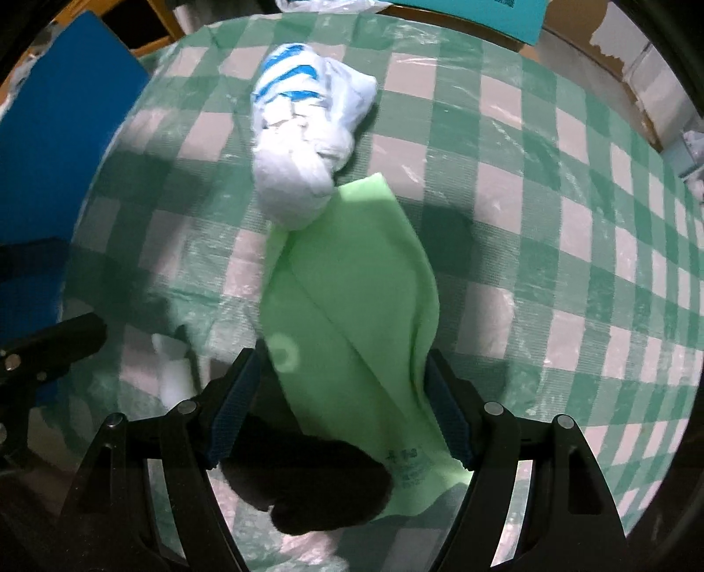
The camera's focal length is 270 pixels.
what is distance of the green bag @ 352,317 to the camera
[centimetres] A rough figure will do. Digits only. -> 12
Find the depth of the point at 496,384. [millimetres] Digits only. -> 114
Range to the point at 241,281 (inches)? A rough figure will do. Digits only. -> 5
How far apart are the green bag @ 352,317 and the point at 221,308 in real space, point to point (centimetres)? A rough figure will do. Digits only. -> 6
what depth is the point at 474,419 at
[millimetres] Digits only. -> 67
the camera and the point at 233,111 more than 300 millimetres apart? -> no
